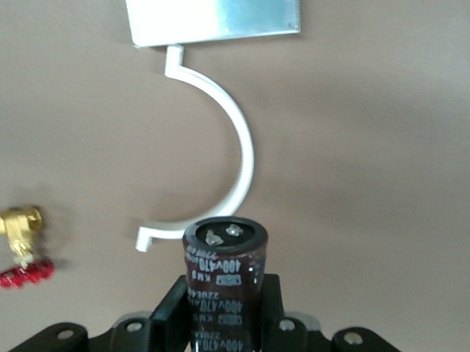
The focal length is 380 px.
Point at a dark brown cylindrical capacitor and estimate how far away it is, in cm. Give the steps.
Pixel: (224, 257)
Opposite edges: (190, 307), (258, 307)
Size in the image = 258 − 190 = 68 px
True size ≈ 2.3 cm
Depth = focal length × true size ÷ size in the image = 380 × 2.3 ÷ 68 = 12.9 cm
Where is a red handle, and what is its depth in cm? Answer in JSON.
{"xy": [25, 274], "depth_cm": 37.4}
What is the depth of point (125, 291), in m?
0.419
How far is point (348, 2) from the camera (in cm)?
33.0
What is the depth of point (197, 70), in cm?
34.6
